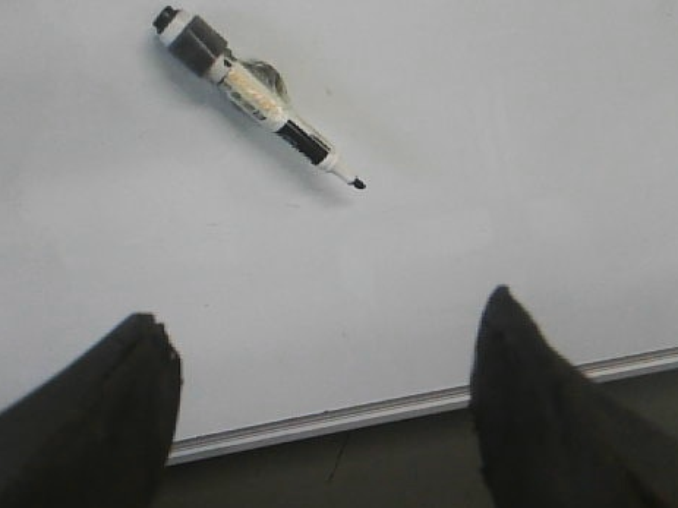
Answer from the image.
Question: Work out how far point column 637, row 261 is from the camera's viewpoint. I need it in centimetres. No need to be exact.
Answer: 46 centimetres

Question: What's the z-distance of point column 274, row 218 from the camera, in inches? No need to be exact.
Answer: 16 inches

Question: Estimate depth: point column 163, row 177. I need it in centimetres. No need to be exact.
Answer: 39 centimetres

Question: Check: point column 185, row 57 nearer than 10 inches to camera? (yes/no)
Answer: no

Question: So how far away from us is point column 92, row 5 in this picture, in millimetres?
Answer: 342 millimetres

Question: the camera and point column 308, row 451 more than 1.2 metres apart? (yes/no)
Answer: no

